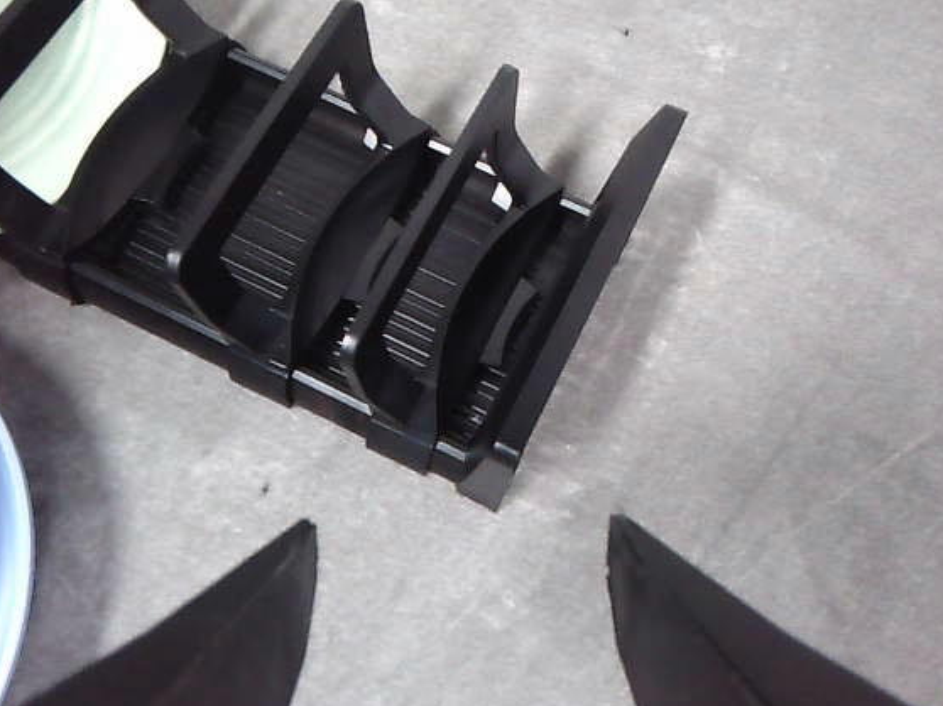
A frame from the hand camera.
**Question:** would 40 cm of forward travel leave the gripper short of the black rack at (330, 244)
(yes/no)
**Answer:** No.

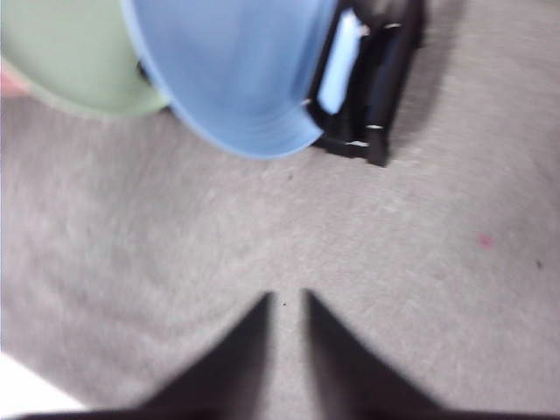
**Question:** would 34 cm of forward travel leave the gripper short of the blue plate at (237, 70)
(yes/no)
**Answer:** No.

